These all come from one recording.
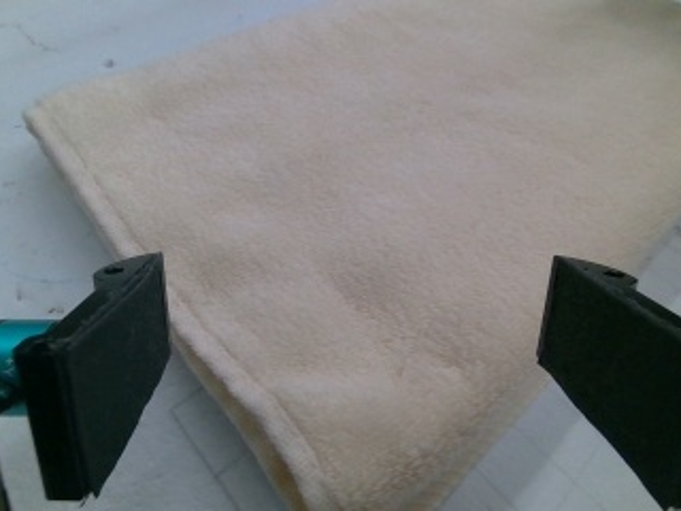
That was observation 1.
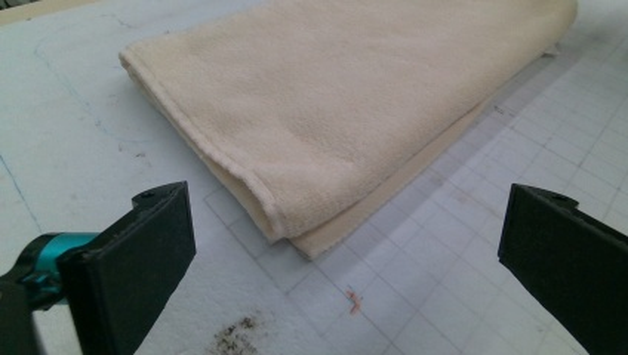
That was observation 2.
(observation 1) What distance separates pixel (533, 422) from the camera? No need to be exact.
Pixel (533, 422) sits 15 cm from the camera.
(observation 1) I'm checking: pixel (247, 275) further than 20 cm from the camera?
no
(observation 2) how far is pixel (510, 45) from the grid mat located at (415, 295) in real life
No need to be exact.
Straight-line distance, the grid mat located at (415, 295) to pixel (510, 45): 21 cm.
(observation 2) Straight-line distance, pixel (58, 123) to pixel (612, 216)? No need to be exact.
Taking depth into account, pixel (58, 123) and pixel (612, 216) are 35 cm apart.
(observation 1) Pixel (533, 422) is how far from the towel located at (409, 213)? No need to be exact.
The actual distance between the towel located at (409, 213) and pixel (533, 422) is close to 8 cm.
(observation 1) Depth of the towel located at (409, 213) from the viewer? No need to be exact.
Judging by eye, the towel located at (409, 213) is 17 cm from the camera.
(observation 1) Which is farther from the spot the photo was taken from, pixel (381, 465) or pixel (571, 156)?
Of pixel (381, 465) and pixel (571, 156), the one sitting further away is pixel (571, 156).
